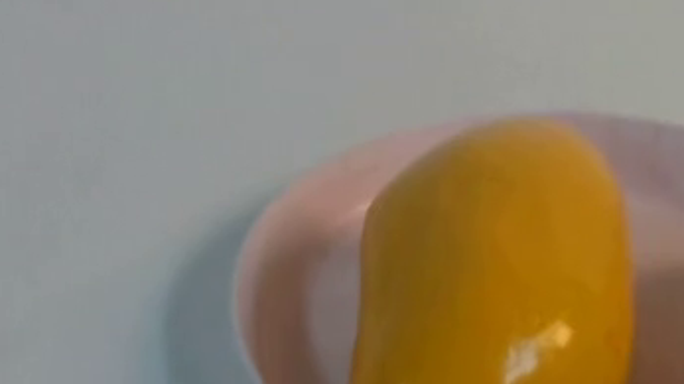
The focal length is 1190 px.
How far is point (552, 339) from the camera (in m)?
0.249
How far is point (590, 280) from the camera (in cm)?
26.0
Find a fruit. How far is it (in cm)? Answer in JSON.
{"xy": [495, 331], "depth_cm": 24.9}
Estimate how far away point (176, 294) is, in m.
0.342
